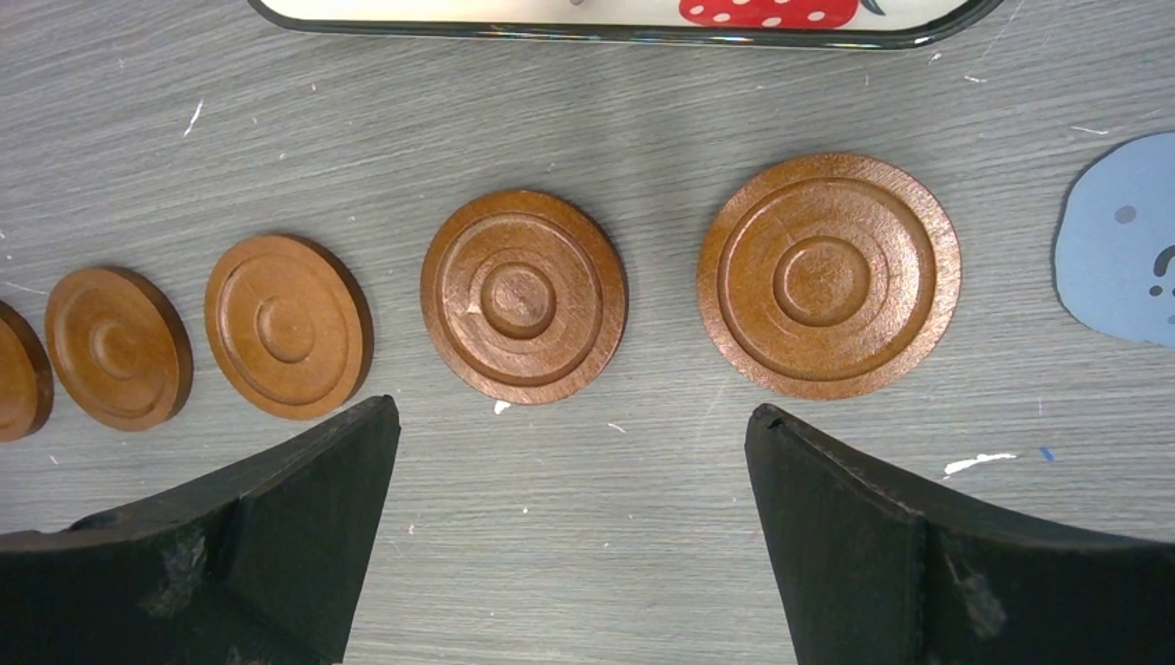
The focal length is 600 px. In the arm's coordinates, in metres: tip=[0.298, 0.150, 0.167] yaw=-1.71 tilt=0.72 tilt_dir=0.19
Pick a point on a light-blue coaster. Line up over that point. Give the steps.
Light-blue coaster: pixel (1116, 238)
Going straight down, the gripper lands at: (659, 316)
Gap right in the image ≈ 0.184 m
Gap up in the image ≈ 0.040 m
Image right, in the arm's axes = (cos(yaw), sin(yaw)) = (cos(-1.71), sin(-1.71)) = (-0.139, -0.990)
Image up, in the arm's axes = (-sin(yaw), cos(yaw)) = (0.990, -0.139)
Move = gap right × image right + gap up × image up = 0.184 × (-0.139, -0.990) + 0.040 × (0.990, -0.139) = (0.014, -0.188) m
New position = tip + move = (0.298, 0.150) + (0.014, -0.188) = (0.312, -0.038) m
Length of the move = √(0.014² + (-0.188)²) = 0.189 m
Lined up already (within 0.02 m)? 0.189 ≥ 0.02, so no
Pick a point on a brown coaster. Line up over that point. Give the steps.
Brown coaster: pixel (830, 269)
Going straight down, the gripper lands at: (659, 316)
Gap right in the image ≈ 0.077 m
Gap up in the image ≈ 0.026 m
Image right, in the arm's axes = (cos(yaw), sin(yaw)) = (cos(-1.71), sin(-1.71)) = (-0.139, -0.990)
Image up, in the arm's axes = (-sin(yaw), cos(yaw)) = (0.990, -0.139)
Move = gap right × image right + gap up × image up = 0.077 × (-0.139, -0.990) + 0.026 × (0.990, -0.139) = (0.015, -0.080) m
New position = tip + move = (0.298, 0.150) + (0.015, -0.080) = (0.313, 0.070) m
Length of the move = √(0.015² + (-0.080)²) = 0.081 m
Lined up already (within 0.02 m)? 0.081 ≥ 0.02, so no
